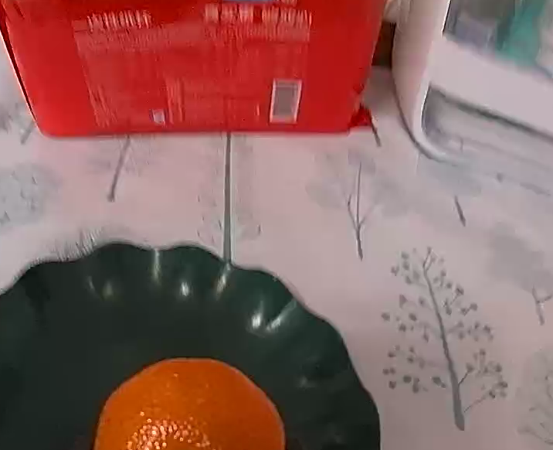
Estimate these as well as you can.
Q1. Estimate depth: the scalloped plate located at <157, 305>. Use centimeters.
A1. 25.3 centimetres

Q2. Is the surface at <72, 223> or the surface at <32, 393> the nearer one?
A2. The surface at <32, 393>

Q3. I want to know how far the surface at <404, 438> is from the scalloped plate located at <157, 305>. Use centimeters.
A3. 15.5 centimetres

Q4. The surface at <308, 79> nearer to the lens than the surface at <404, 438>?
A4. No

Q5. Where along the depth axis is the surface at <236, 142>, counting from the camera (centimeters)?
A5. 39.1 centimetres

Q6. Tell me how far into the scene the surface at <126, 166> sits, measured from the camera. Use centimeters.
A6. 35.8 centimetres

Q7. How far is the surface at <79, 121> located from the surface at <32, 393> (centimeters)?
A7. 23.7 centimetres

